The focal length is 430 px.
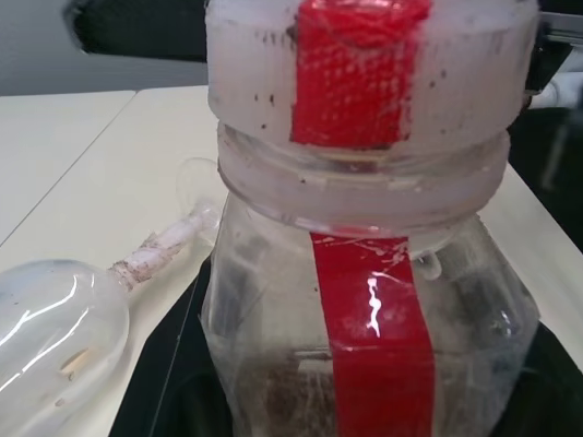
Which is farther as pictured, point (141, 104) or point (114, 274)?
point (141, 104)

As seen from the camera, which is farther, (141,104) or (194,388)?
(141,104)

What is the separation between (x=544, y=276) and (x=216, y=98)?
261mm

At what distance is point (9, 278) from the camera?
0.611 ft

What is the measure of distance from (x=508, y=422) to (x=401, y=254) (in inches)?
1.17

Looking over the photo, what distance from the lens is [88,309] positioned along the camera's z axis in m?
0.19

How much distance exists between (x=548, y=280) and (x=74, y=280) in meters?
0.26

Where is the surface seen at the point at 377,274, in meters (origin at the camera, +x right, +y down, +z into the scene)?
(0.011, 0.007, 0.057)

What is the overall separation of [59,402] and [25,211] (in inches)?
8.24

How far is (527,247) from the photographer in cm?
27.8

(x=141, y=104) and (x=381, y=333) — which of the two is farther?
(x=141, y=104)

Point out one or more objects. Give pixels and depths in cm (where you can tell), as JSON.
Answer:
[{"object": "wine glass", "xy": [31, 331]}, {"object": "red strip", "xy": [368, 331], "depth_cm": 5.4}]

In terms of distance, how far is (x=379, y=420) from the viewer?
0.184ft

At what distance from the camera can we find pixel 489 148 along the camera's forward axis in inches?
2.29

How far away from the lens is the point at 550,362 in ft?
0.20

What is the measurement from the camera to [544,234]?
0.935 ft

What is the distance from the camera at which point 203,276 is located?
73 mm

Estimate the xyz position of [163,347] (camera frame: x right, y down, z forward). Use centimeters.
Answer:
(-1.9, 1.9, 6.3)
